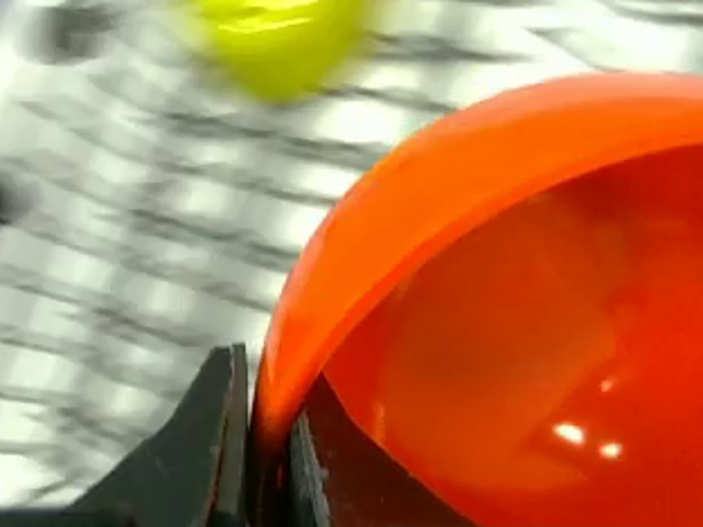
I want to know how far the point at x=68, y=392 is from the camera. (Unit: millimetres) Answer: It's 481 mm away.
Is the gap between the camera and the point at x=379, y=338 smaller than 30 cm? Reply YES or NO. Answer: YES
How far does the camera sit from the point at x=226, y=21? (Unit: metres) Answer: About 0.419 m from the camera.
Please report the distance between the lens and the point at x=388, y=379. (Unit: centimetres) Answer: Roughly 18.0 cm.
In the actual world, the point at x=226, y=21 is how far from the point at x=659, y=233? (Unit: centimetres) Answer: About 29.2 cm.
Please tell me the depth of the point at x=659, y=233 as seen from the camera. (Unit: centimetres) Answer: Approximately 17.5 cm.
